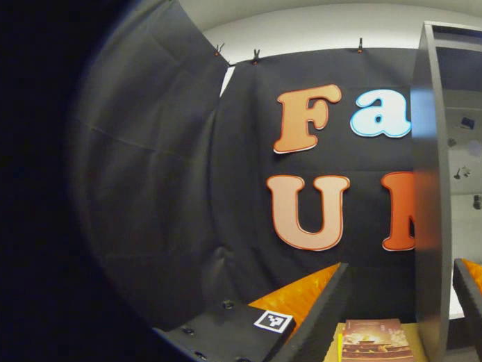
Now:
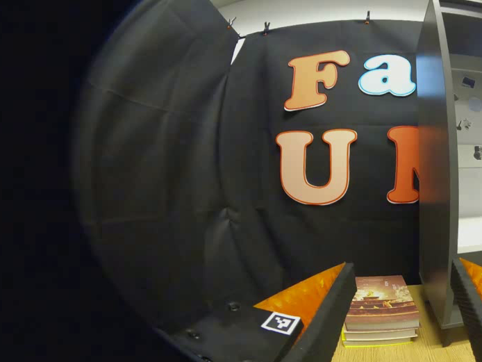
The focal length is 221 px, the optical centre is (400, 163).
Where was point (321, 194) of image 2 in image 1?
[316, 240]
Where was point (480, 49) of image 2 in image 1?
[480, 84]
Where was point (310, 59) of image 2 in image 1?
[299, 94]
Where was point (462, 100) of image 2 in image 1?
[461, 144]
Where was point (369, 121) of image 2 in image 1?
[362, 167]
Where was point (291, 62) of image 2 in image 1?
[280, 98]
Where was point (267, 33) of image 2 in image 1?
[257, 61]
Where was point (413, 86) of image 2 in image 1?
[408, 126]
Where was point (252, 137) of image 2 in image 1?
[243, 176]
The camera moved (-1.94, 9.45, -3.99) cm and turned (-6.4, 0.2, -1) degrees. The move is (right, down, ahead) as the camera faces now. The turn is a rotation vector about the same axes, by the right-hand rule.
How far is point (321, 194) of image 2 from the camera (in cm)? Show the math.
In image 1: (316, 240)
Lens distortion: too large to triangulate
Depth by eye ≈ 74.8 cm
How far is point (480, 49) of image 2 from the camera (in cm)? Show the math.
In image 1: (480, 84)
Lens distortion: too large to triangulate
Depth by eye ≈ 60.3 cm
